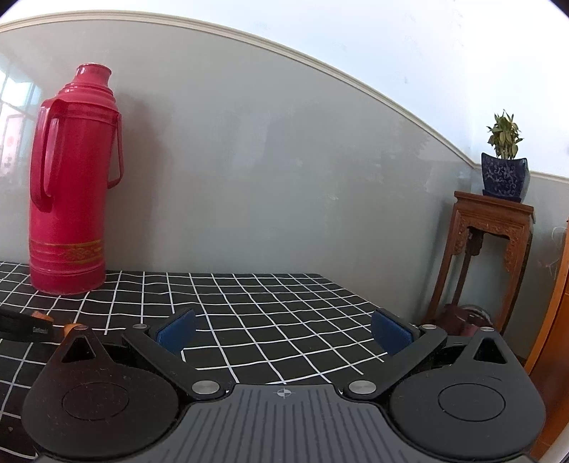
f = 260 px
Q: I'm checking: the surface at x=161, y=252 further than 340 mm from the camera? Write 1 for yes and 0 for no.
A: 1
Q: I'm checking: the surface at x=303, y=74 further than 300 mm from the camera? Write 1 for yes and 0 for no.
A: 1
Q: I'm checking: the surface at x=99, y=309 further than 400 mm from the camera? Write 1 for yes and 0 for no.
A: 0
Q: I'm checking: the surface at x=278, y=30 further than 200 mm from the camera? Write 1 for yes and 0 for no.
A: 1
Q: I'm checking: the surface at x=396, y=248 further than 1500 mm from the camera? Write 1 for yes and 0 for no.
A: 0
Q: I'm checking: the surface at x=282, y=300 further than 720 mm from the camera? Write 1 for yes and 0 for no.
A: 0
